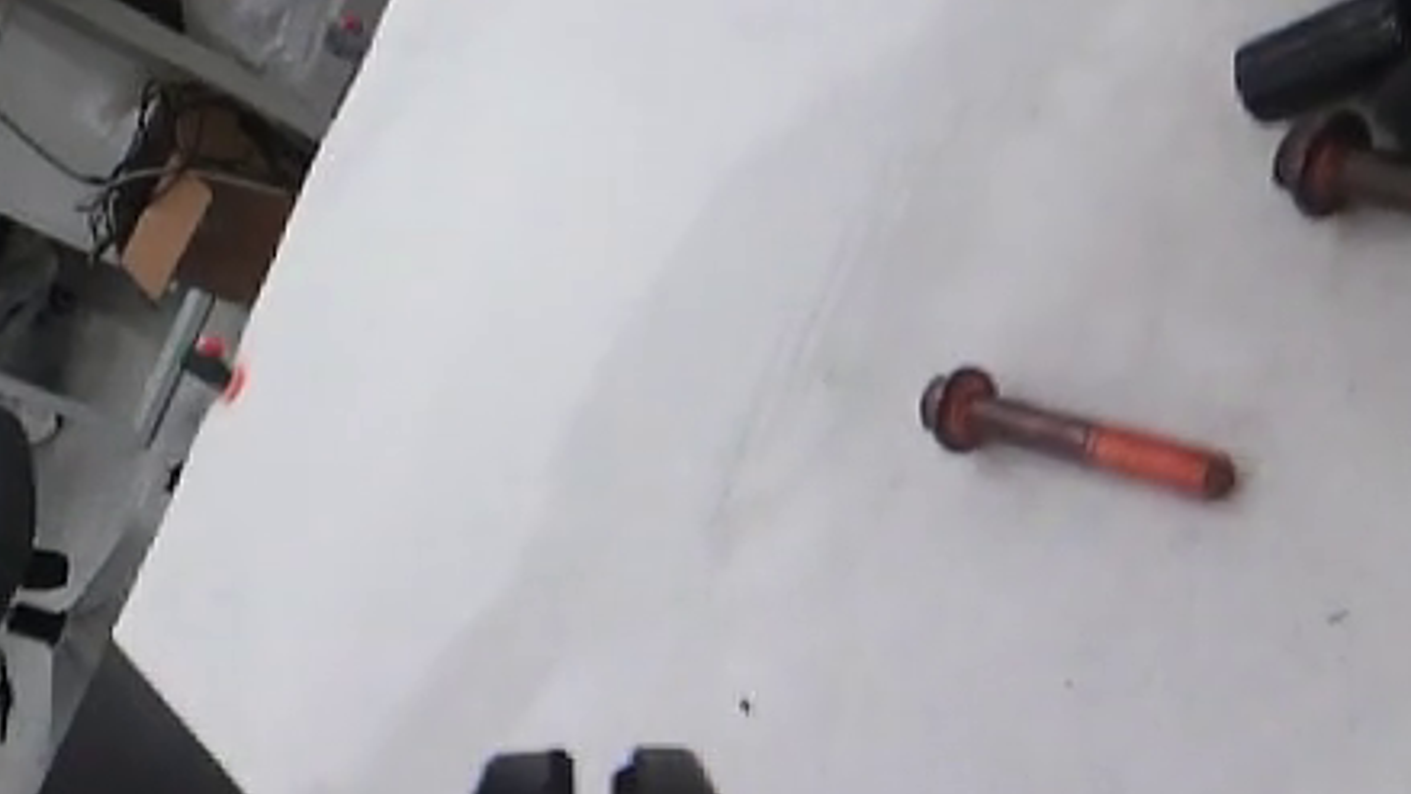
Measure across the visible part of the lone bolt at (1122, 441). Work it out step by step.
Actual size: about 7.2 cm
Opposite edges: (920, 401), (1235, 464)
Apparent size = sqrt((1235 - 920)^2 + (464 - 401)^2) = 321 px
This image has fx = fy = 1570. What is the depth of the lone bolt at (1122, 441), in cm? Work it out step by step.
Depth = focal length * actual size / apparent size = 1570 * 7.2 / 321 = 35.2 cm
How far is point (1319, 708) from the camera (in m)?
0.279
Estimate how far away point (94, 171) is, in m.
2.564
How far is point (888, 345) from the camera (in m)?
0.396
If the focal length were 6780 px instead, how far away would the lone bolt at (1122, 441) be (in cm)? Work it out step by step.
Depth = focal length * actual size / apparent size = 6780 * 7.2 / 321 = 152.1 cm
